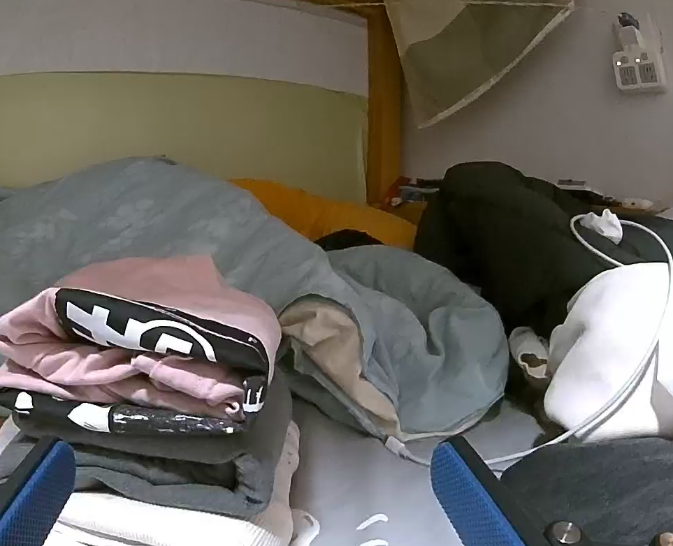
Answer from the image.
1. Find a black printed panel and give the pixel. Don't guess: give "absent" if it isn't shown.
column 142, row 327
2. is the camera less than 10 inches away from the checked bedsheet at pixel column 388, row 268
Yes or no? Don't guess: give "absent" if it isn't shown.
absent
